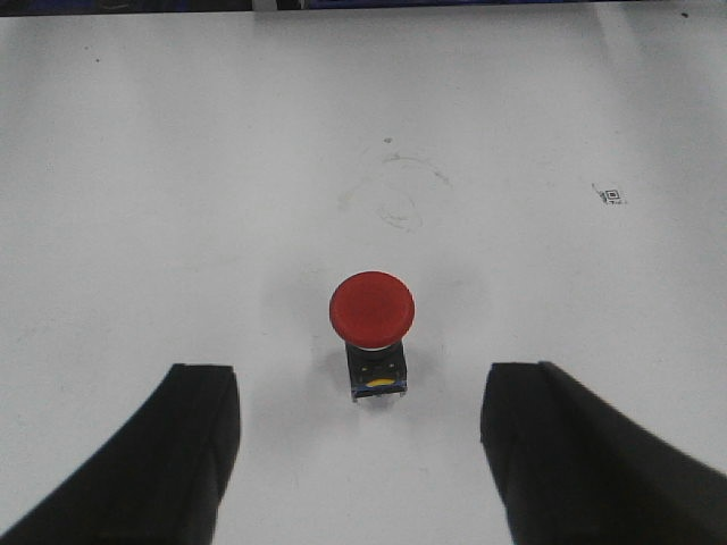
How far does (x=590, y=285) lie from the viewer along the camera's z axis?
1.130 feet

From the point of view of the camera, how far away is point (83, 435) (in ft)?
0.969

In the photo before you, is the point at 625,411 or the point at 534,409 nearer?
the point at 534,409

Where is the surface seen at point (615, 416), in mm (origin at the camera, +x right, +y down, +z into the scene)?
(40, 26, 90)

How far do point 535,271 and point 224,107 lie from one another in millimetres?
261

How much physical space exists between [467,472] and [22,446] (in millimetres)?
230

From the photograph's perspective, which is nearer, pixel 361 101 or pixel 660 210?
pixel 660 210

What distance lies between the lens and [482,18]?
19.53 inches

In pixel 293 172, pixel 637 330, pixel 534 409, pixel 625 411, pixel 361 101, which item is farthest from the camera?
pixel 361 101

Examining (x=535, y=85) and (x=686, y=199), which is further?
(x=535, y=85)

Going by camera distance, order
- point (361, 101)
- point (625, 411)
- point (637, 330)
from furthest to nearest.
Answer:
point (361, 101) → point (637, 330) → point (625, 411)

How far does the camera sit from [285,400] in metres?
0.307

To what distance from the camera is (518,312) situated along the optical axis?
335mm

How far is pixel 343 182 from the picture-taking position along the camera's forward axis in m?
0.388

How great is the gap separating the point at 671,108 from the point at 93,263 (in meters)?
0.427

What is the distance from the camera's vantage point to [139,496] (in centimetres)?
7.5

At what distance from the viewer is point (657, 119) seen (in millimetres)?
423

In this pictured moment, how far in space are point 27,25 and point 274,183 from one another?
0.996 ft

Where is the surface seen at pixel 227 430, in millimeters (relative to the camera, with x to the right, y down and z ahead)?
(-24, 32, 101)

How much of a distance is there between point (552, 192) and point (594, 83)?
12.3 centimetres

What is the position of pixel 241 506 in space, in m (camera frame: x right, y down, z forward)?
(-0.059, 0.125, 0.278)

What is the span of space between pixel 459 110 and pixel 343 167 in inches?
4.10

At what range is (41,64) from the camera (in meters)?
0.466
